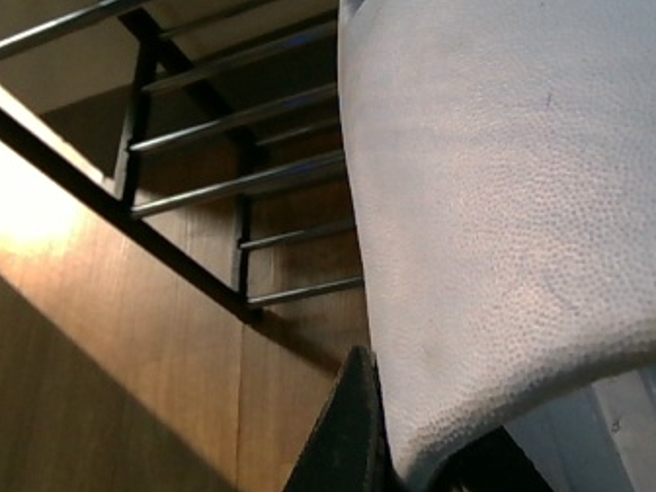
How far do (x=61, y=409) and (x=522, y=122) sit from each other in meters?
0.727

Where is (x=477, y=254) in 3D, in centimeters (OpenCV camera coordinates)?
(1.4, 0.1, 7.3)

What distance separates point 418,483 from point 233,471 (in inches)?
22.73

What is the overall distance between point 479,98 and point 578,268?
0.023 meters

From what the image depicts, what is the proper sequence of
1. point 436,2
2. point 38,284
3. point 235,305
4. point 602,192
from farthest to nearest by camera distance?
point 38,284, point 235,305, point 436,2, point 602,192

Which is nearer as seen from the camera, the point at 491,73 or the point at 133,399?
the point at 491,73

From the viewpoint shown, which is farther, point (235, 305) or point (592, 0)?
point (235, 305)

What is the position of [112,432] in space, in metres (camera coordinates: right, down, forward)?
(-0.189, 0.163, 0.694)

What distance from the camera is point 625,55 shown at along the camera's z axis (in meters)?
0.070

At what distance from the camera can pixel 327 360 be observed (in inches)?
25.01

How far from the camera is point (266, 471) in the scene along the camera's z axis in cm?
61.4

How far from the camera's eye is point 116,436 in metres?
0.691

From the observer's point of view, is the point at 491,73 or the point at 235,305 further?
the point at 235,305

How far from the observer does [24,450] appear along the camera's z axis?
2.386ft

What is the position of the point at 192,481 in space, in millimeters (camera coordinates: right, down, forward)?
(-109, 189, 638)

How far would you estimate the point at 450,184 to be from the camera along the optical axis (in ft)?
0.259

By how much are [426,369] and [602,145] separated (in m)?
0.026

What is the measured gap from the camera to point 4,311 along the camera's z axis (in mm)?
826

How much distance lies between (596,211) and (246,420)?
0.601 meters

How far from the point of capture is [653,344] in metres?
0.061

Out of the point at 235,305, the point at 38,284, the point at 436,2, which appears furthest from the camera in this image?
the point at 38,284

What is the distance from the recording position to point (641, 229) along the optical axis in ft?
0.206

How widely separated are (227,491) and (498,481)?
1.915 ft
